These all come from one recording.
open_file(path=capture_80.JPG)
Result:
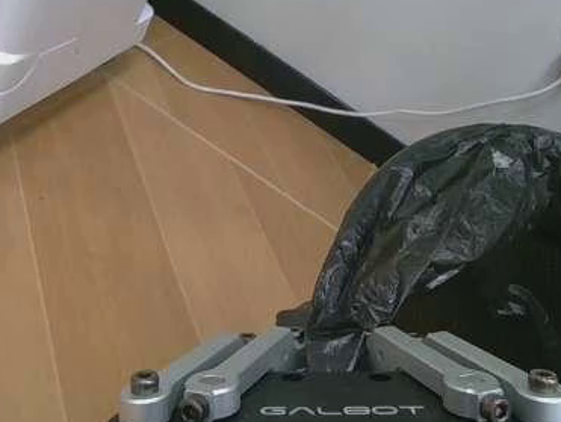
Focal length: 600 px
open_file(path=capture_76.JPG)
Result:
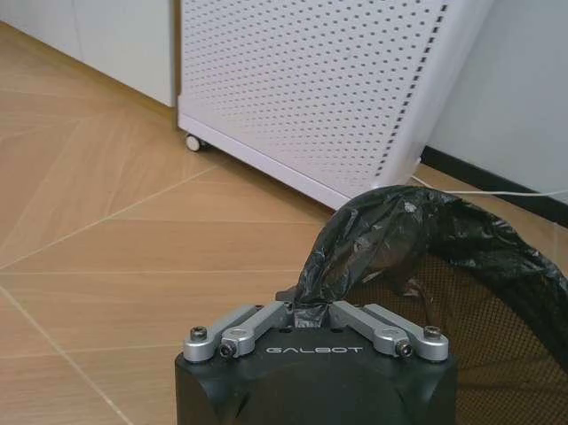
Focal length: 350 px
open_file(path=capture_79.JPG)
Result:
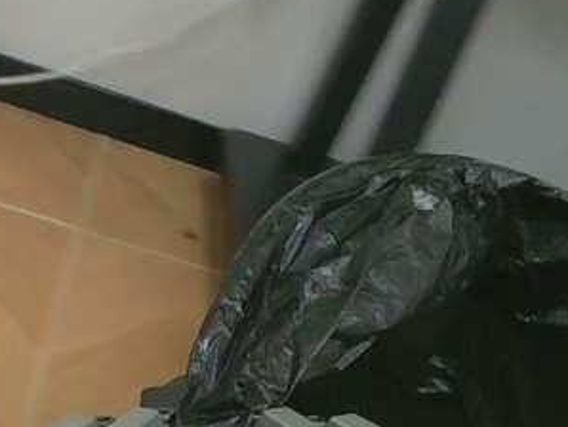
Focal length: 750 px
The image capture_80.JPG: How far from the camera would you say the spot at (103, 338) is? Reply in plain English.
The range from the camera to the spot at (103, 338) is 533 mm.
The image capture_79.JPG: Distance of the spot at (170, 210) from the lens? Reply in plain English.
The picture puts the spot at (170, 210) at a depth of 865 mm.
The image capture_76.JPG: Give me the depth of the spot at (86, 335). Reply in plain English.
The z-distance from the camera to the spot at (86, 335) is 487 mm.
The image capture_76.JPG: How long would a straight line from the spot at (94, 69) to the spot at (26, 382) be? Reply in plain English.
The direct distance between the spot at (94, 69) and the spot at (26, 382) works out to 1080 mm.
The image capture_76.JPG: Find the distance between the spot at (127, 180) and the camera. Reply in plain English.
Relative to the camera, the spot at (127, 180) sits at a depth of 778 mm.
